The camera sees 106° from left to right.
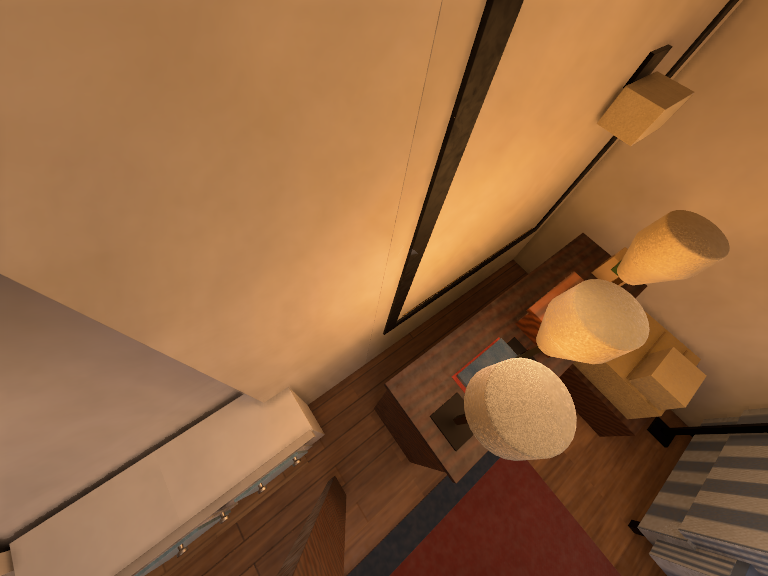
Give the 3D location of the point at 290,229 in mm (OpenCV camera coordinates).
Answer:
(-205, -128, 637)

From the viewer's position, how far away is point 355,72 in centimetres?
45.6

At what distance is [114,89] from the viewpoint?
0.306 m

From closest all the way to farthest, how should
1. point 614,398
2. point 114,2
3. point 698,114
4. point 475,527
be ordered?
point 114,2
point 698,114
point 475,527
point 614,398

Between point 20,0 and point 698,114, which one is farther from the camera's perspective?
point 698,114

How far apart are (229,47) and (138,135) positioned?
0.492ft

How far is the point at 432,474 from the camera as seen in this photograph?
7.158 feet

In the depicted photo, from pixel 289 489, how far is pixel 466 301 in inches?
84.53

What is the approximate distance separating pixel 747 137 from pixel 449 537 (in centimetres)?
293.6

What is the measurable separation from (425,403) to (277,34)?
1.378 meters

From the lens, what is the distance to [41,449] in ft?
2.994

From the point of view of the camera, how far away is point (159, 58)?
0.310 metres

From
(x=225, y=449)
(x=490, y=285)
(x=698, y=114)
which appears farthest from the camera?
(x=490, y=285)

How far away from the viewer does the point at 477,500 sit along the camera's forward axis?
6.954ft

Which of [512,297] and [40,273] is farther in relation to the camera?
[512,297]

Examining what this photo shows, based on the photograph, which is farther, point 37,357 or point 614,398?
point 614,398

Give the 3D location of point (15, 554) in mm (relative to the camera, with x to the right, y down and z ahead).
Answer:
(-1473, 1065, 1164)

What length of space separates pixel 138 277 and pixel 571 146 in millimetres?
1763

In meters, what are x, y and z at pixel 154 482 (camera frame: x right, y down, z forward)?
(-1.038, 0.879, 1.317)

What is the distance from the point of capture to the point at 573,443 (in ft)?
7.848

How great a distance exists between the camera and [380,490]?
210.0 centimetres

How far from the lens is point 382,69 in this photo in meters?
0.481

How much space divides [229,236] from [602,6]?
1.038 metres
